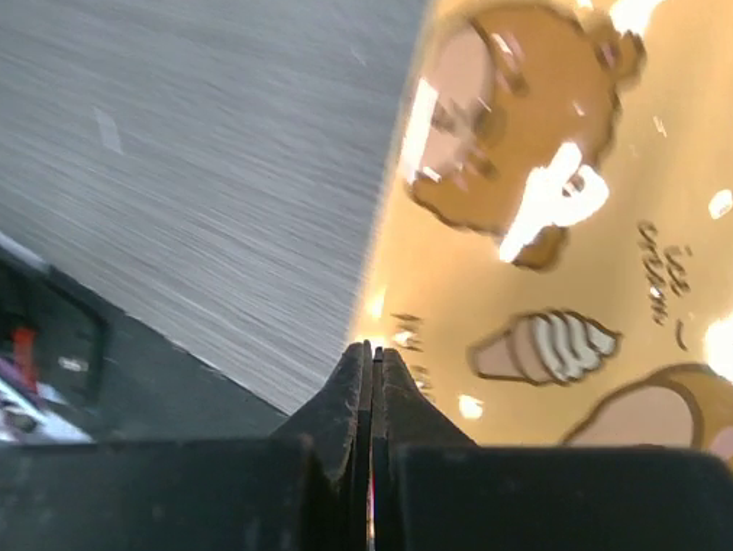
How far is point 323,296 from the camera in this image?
0.875 ft

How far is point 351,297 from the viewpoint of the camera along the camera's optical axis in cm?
25.9

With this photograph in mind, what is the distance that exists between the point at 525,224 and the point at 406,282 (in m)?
0.039

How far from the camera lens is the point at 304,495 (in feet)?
0.127

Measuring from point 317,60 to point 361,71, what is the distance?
0.023 m

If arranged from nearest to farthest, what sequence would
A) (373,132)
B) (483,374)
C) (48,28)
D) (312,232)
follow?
(483,374) < (373,132) < (312,232) < (48,28)

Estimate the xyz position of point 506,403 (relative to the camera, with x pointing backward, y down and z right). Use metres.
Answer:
(-0.163, 0.037, 0.041)

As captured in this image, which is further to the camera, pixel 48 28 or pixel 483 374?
pixel 48 28

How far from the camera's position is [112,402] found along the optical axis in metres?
0.367

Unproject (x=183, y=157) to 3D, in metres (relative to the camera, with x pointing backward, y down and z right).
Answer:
(-0.301, -0.062, -0.096)

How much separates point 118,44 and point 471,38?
24.1cm

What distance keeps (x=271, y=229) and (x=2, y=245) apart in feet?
0.822

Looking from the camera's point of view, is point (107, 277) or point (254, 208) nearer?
point (254, 208)

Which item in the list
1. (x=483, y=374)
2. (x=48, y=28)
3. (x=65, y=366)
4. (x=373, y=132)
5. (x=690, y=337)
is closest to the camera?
(x=690, y=337)

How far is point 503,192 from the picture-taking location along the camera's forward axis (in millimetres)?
152

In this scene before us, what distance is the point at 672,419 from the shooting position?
0.482 feet

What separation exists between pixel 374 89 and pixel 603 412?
0.508 ft

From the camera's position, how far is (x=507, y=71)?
14.5cm

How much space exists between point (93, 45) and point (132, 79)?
3.7cm

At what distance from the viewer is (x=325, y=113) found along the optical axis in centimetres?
25.1

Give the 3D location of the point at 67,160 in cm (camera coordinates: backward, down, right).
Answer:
(-35.4, -7.0, -18.3)

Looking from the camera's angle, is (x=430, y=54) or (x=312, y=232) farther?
(x=312, y=232)

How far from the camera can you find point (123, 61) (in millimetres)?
313
